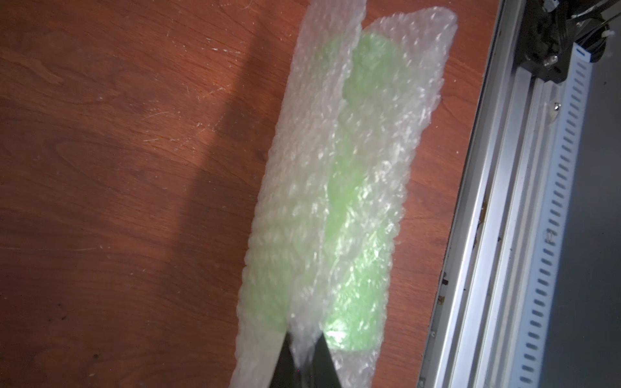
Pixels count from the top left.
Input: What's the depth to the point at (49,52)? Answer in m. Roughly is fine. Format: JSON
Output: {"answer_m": 0.16}
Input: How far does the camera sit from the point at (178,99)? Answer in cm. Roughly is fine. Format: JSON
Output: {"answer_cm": 17}
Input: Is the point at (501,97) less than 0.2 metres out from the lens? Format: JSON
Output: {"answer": false}
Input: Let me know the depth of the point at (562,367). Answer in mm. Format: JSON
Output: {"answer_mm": 244}
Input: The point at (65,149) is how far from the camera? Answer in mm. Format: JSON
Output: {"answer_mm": 156}
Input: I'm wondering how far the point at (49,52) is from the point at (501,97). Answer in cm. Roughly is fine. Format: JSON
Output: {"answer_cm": 42}
